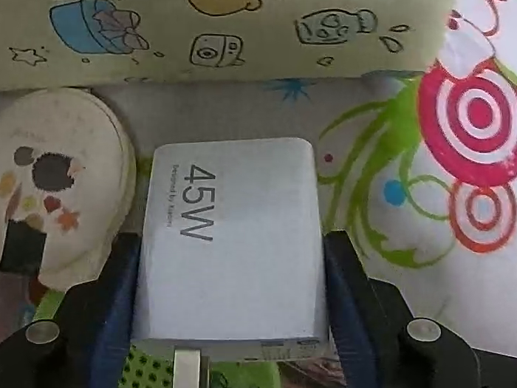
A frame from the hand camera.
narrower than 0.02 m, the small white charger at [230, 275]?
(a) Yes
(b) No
(b)
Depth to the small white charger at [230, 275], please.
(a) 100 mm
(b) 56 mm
(a)
